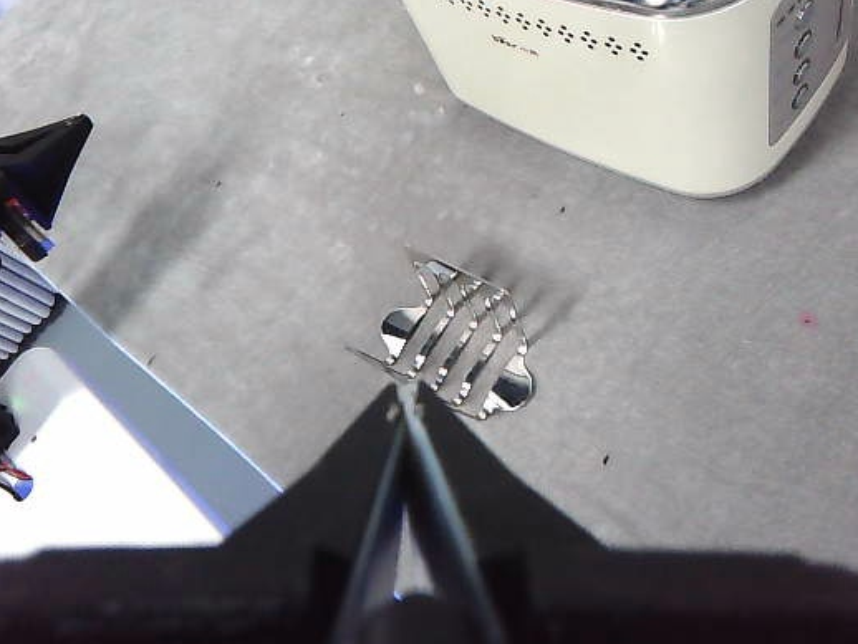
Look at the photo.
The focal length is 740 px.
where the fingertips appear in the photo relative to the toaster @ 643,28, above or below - below
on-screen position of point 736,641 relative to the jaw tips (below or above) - below
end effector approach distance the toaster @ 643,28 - 24 centimetres
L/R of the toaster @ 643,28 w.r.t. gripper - right
